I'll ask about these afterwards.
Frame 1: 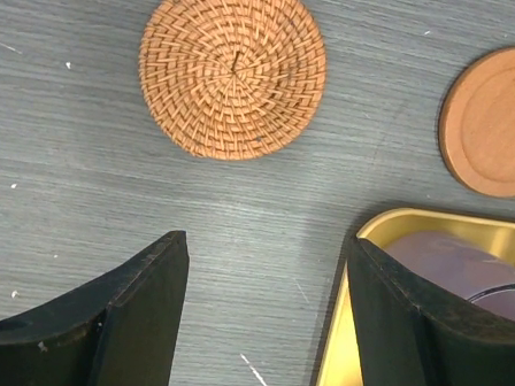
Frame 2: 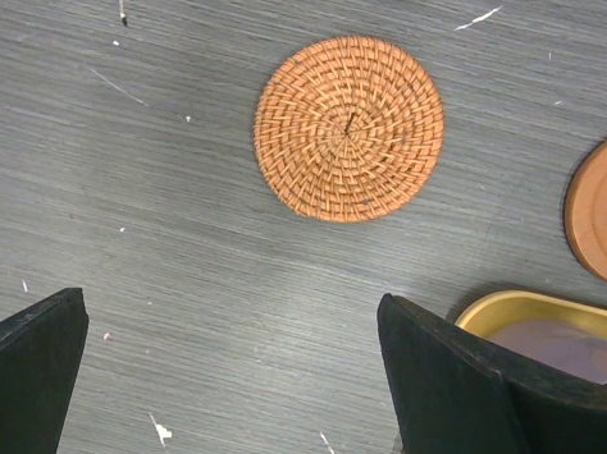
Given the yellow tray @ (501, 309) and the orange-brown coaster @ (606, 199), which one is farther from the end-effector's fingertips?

orange-brown coaster

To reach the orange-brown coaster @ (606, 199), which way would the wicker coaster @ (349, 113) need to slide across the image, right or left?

right

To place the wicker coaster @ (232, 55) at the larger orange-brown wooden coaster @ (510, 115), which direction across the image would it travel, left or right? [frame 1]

right

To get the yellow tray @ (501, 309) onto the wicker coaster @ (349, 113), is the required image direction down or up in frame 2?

up

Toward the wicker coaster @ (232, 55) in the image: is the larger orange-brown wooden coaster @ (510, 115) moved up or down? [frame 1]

up

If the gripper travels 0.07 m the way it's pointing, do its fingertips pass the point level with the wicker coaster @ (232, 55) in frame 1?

no

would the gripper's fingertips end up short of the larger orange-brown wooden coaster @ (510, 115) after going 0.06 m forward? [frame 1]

yes

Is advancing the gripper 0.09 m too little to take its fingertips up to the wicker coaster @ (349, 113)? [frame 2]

yes

